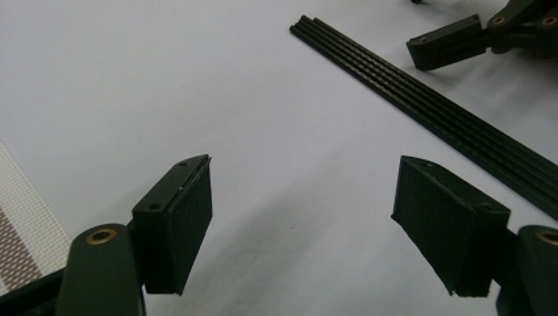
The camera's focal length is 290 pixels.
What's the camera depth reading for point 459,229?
70 mm

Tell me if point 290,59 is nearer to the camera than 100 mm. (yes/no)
no

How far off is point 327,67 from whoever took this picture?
188 mm

